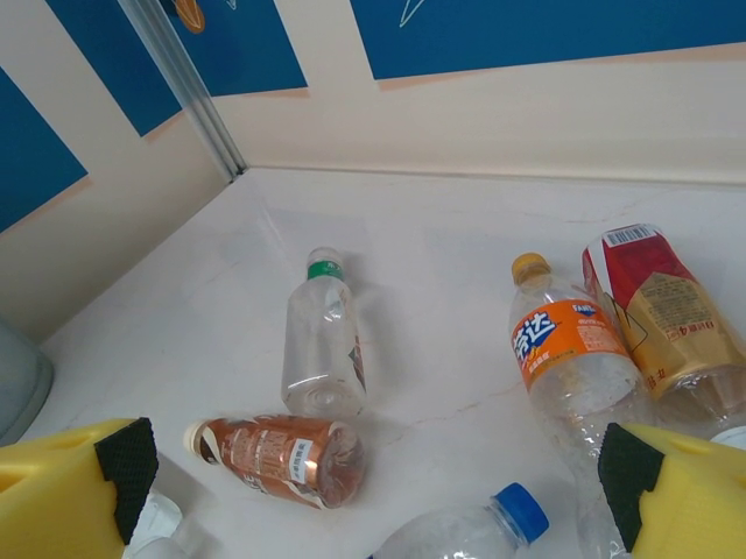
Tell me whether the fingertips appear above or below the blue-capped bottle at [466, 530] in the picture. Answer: Above
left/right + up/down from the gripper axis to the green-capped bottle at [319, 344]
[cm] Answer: Left: 4.5 cm; down: 14.2 cm
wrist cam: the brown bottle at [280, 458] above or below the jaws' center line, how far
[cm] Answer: Down: 17.5 cm
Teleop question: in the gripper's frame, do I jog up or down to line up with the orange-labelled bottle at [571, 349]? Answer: Down
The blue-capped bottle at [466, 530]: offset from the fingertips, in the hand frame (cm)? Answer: Right: 5.8 cm; down: 19.9 cm; forward: 11.8 cm
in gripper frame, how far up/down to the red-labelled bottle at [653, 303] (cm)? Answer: Down: 7.6 cm
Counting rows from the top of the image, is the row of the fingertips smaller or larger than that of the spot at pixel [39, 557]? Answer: Smaller
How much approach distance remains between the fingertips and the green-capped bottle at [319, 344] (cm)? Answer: 24.0 cm
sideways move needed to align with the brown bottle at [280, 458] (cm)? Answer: Left: 6.4 cm
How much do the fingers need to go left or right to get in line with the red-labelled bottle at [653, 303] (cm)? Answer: Right: 18.3 cm
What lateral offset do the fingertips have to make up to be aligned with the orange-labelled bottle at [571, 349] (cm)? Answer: Right: 12.3 cm
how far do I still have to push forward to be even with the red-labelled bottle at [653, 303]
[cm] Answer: 19.4 cm
